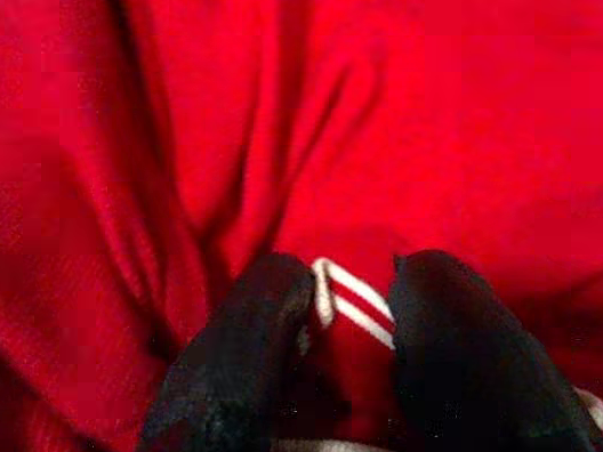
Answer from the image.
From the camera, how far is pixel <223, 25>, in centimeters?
Its depth is about 9.8 cm.
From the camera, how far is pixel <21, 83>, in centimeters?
Somewhere near 8.7 cm.
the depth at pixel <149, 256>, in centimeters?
Somewhere near 8.2 cm.
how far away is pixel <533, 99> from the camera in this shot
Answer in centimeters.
The camera is 10.8 cm from pixel <533, 99>.
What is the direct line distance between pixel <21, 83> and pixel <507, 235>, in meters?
Roughly 0.106 m.
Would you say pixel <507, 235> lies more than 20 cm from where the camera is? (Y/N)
N
